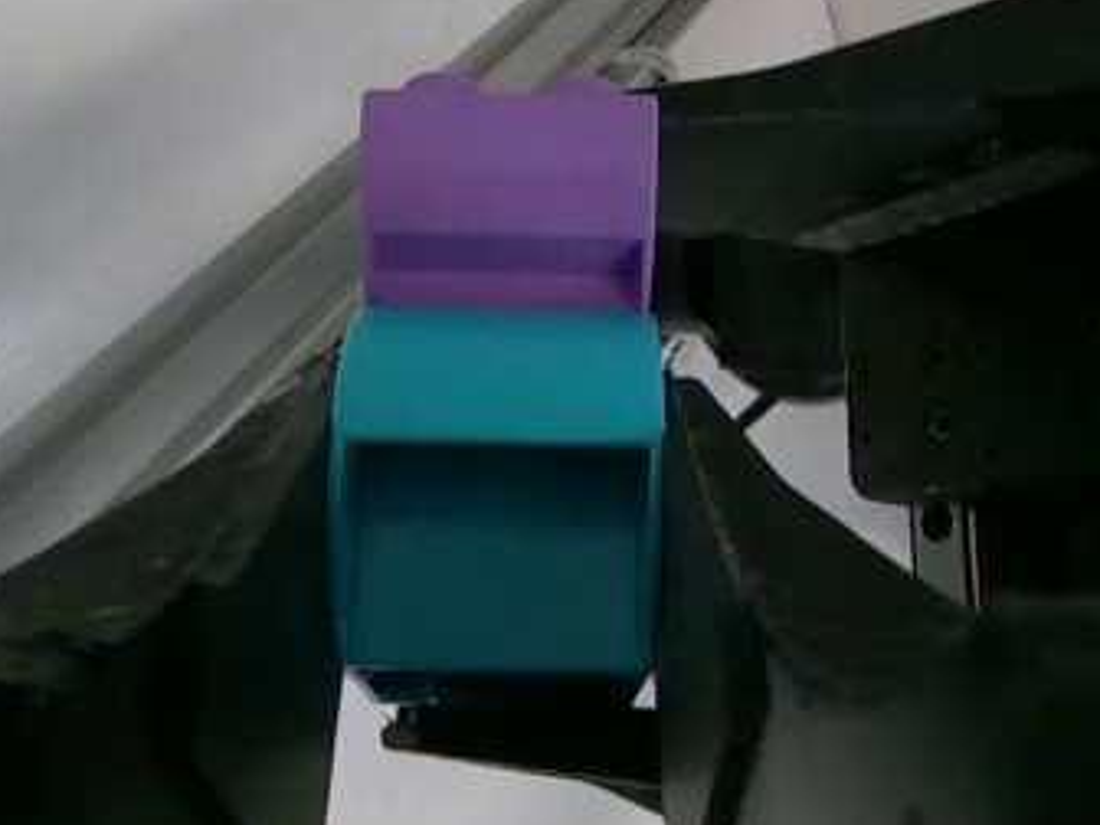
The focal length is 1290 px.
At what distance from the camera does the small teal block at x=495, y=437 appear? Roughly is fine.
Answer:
~5 inches
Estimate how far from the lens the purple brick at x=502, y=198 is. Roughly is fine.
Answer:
~5 inches
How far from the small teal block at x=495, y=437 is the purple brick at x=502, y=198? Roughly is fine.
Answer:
~1 inch
